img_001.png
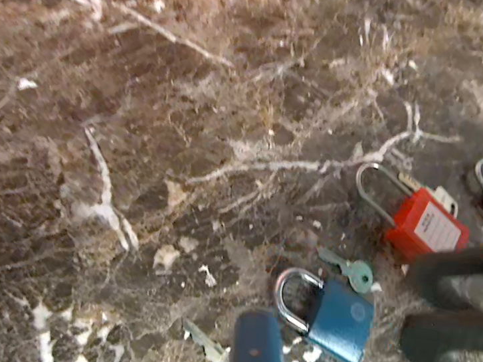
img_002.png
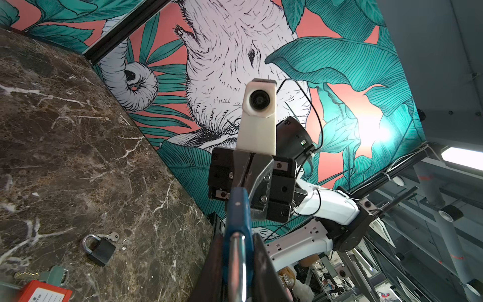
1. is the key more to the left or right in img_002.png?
left
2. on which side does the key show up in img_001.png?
right
